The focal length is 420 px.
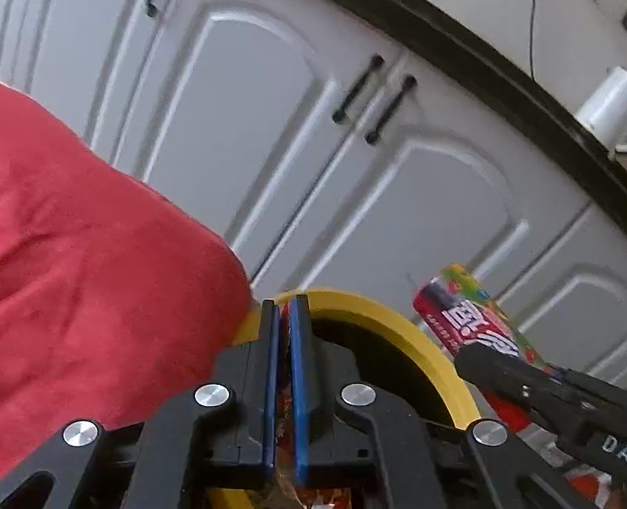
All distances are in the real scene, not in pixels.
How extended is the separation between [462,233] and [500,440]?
653 millimetres

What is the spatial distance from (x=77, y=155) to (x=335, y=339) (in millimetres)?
275

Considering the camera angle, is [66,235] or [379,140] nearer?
[66,235]

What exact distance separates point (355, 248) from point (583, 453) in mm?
649

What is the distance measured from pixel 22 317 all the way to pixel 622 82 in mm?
1166

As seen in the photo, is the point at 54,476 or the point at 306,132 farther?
the point at 306,132

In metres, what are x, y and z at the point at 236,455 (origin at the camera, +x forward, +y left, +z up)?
(0.070, 0.013, -0.037)

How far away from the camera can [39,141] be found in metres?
0.227

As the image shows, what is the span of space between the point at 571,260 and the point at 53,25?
114.2 centimetres

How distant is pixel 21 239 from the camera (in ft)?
0.591

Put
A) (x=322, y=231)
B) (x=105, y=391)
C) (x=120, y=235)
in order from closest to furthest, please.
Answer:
(x=105, y=391), (x=120, y=235), (x=322, y=231)

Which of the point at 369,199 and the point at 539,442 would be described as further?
the point at 539,442

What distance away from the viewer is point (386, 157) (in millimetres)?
651

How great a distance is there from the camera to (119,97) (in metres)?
0.732

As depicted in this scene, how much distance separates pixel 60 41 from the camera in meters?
0.697

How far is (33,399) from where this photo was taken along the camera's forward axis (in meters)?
0.140

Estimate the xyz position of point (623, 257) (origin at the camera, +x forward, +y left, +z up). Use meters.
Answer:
(0.605, -0.563, -0.021)

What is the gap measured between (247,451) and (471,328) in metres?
0.149

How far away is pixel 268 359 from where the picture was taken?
0.095 meters

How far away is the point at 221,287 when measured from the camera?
259 millimetres

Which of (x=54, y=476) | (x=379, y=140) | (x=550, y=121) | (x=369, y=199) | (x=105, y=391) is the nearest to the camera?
(x=54, y=476)

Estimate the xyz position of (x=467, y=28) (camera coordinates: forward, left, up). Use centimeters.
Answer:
(95.4, -42.7, 59.3)

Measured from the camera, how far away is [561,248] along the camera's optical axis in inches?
25.08
